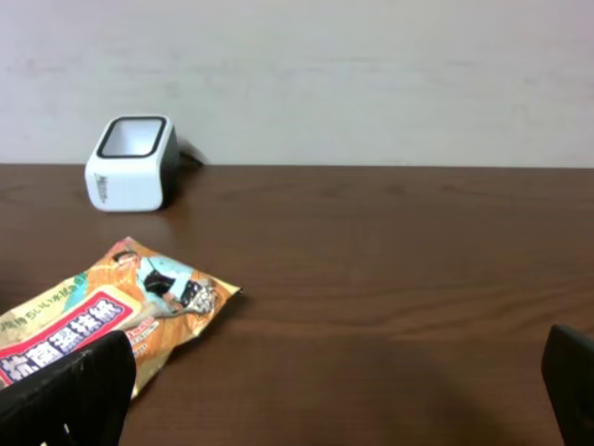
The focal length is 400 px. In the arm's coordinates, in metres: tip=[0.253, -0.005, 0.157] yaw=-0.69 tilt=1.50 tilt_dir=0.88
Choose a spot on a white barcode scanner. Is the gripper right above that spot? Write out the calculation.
White barcode scanner: at (134, 160)
Going straight down, the gripper lands: below the image
Gap right in the image: about -0.230 m
Gap up in the image: about 0.368 m
Image right, in the arm's axes = (cos(yaw), sin(yaw)) = (cos(-0.69), sin(-0.69)) = (0.771, -0.637)
Image up, in the arm's axes = (-sin(yaw), cos(yaw)) = (0.637, 0.771)
Move = gap right * image right + gap up * image up = -0.230 * (0.771, -0.637) + 0.368 * (0.637, 0.771) = (0.057, 0.430) m
Target = tip + move = (0.253, -0.005) + (0.057, 0.430) = (0.310, 0.425) m
Distance to move = sqrt(0.057^2 + 0.430^2) = 0.434 m
Lined up (within 0.02 m)? 0.434 >= 0.02, so no
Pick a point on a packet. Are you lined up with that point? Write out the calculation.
Packet: at (140, 295)
Going straight down, the gripper lands: below the image
Gap right in the image: about -0.147 m
Gap up in the image: about 0.170 m
Image right, in the arm's axes = (cos(yaw), sin(yaw)) = (cos(-0.69), sin(-0.69)) = (0.771, -0.637)
Image up, in the arm's axes = (-sin(yaw), cos(yaw)) = (0.637, 0.771)
Move = gap right * image right + gap up * image up = -0.147 * (0.771, -0.637) + 0.170 * (0.637, 0.771) = (-0.005, 0.225) m
Target = tip + move = (0.253, -0.005) + (-0.005, 0.225) = (0.248, 0.220) m
Distance to move = sqrt((-0.005)^2 + 0.225^2) = 0.225 m
Lined up (within 0.02 m)? 0.225 >= 0.02, so no
